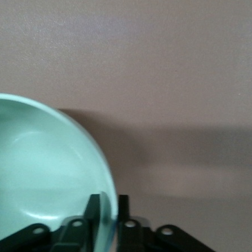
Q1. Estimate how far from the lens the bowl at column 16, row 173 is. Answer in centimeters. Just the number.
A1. 17.0

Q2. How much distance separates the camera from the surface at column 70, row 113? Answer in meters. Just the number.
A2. 0.183

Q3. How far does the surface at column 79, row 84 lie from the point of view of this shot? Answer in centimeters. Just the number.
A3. 17.8

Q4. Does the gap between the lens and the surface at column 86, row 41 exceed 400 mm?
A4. no

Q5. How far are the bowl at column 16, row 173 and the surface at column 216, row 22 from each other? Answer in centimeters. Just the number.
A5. 19.3

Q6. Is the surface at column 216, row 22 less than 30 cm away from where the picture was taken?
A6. yes

